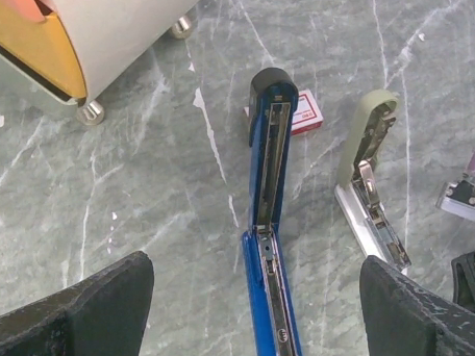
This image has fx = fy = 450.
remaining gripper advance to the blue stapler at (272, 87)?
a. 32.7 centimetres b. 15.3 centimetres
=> b
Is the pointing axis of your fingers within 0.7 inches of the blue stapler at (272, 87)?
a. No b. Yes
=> a
